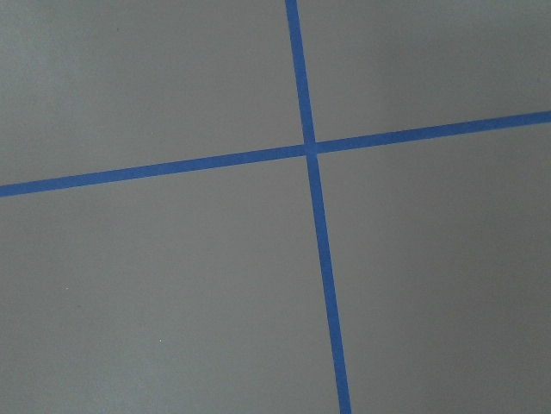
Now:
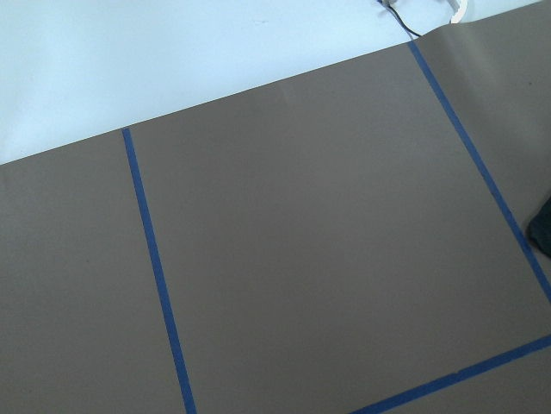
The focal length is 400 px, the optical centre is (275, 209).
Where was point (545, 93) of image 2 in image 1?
out of view
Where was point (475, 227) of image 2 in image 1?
out of view
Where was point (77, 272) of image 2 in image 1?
out of view
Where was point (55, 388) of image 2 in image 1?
[145, 33]
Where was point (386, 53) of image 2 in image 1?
out of view
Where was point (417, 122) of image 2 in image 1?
out of view
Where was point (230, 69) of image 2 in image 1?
out of view
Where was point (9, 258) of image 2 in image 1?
out of view
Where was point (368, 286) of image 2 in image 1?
out of view
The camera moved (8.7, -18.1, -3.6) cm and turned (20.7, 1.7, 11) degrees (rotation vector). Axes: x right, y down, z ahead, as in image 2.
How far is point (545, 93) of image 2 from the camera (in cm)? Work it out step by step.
Match in image 1: out of view, so can't triangulate
Depth by eye ≈ 51.7 cm
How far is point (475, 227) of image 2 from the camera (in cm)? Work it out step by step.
Match in image 1: out of view, so can't triangulate
Depth by eye ≈ 46.1 cm
